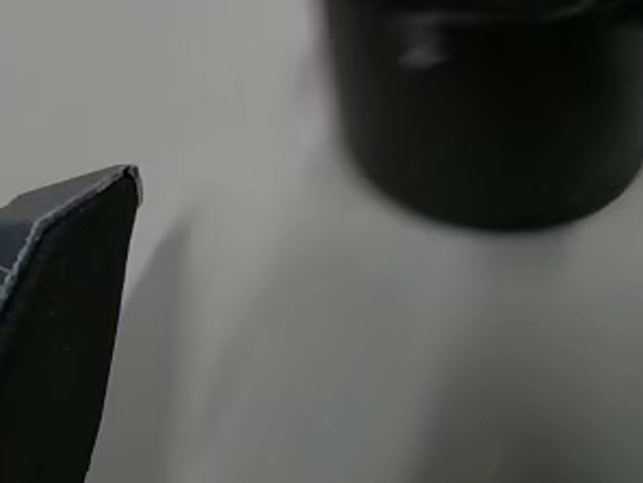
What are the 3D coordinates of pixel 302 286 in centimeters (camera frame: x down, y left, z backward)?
(0.6, 0.3, -11.5)

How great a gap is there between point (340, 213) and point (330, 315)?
0.02 meters

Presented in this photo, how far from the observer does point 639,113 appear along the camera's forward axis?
0.358ft

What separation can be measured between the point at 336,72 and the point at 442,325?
1.47 inches

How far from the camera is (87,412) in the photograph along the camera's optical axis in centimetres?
8.3

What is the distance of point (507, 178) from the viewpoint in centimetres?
10.9

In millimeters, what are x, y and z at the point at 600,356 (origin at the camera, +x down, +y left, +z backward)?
(14, -33, -102)

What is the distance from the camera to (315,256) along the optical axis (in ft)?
0.39

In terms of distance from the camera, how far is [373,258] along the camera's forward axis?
11.6 centimetres

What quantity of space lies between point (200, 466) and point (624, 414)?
0.05 meters

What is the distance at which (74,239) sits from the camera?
3.17 inches

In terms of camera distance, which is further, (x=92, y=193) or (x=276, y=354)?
(x=276, y=354)

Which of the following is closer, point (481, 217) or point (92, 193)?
point (92, 193)

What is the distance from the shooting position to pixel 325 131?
13.4 centimetres

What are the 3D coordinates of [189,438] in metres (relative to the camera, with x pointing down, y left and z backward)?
(0.023, 0.015, -0.104)

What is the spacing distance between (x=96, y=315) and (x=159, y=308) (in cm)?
3.0

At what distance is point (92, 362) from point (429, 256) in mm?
49

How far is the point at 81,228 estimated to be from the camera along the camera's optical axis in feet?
0.27

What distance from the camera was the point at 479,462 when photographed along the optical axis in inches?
3.79

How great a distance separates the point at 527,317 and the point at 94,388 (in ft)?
0.17
